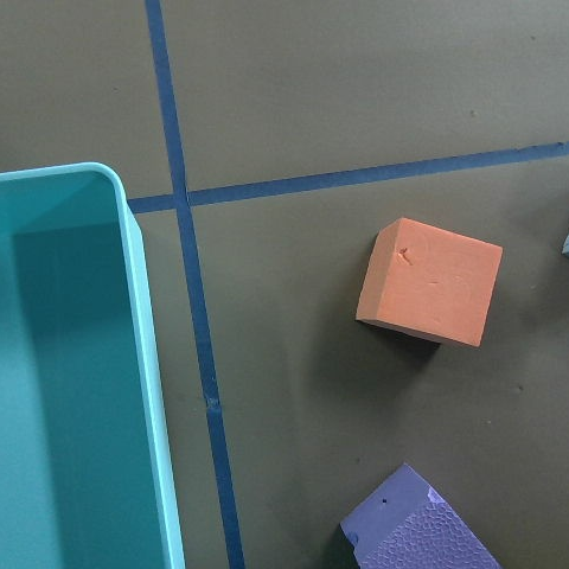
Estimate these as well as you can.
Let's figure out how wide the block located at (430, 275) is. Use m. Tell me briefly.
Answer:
A grasp on the block located at (430, 275) requires a jaw opening of about 0.075 m.
